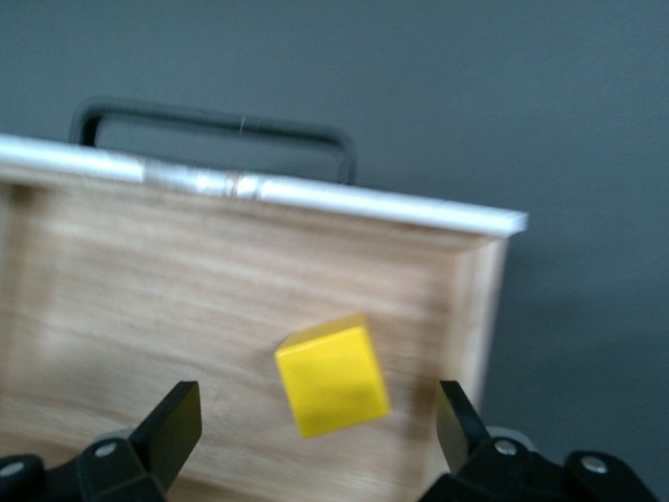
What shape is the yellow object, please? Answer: Roughly a cube.
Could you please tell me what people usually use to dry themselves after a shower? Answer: A towel.
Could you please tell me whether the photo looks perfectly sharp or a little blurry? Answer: A little blurry.
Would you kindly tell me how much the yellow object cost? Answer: I'm sorry, but I can't tell its price from a photo.
Compare the block at (332,377) with the spot at (244,259): which one is closer to the camera? Answer: The block at (332,377), by the look of it.
